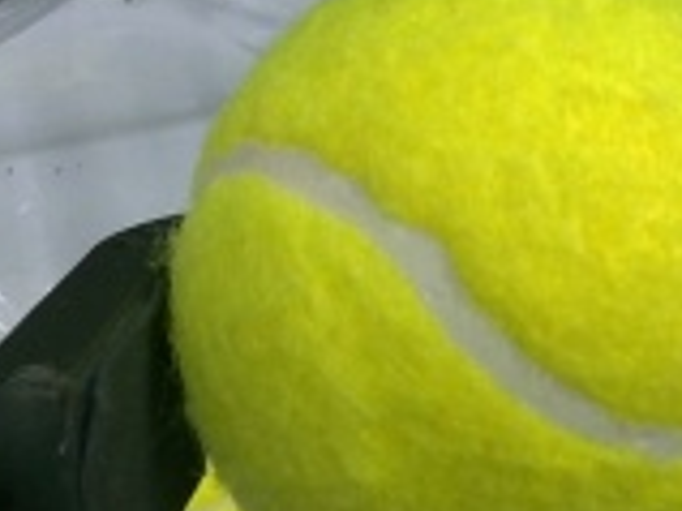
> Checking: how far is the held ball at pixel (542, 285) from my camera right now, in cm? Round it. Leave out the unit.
6
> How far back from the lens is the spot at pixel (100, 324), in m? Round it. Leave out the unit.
0.08
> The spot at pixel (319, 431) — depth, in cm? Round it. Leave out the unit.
7
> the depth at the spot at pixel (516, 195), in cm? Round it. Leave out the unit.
6
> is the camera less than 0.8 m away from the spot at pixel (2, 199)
yes
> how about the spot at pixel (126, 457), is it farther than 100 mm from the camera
no
